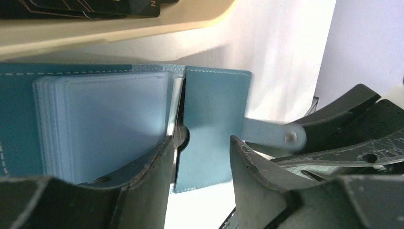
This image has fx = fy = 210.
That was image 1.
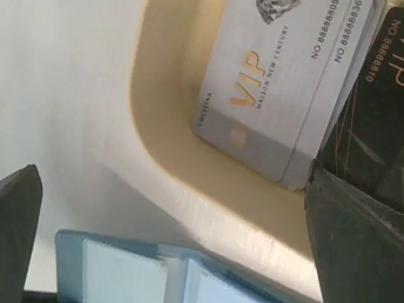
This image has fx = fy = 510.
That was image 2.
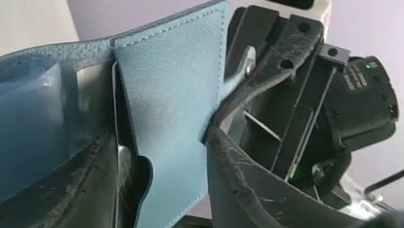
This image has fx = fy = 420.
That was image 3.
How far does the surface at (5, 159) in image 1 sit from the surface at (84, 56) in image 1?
Approx. 5.1 centimetres
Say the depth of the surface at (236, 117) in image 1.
Approx. 17.1 centimetres
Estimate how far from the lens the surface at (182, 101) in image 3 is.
Approx. 16.0 centimetres
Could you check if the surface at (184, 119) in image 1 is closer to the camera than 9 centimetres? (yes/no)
No
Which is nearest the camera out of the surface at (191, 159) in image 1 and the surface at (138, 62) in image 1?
The surface at (138, 62) in image 1
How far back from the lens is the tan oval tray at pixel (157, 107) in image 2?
Approx. 23.7 centimetres
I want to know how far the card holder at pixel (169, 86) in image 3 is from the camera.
Approx. 14.9 centimetres
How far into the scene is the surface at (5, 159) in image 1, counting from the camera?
Approx. 7.7 centimetres
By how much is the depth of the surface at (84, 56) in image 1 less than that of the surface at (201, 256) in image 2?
18.3 centimetres
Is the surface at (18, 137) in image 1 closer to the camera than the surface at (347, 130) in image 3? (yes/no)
Yes
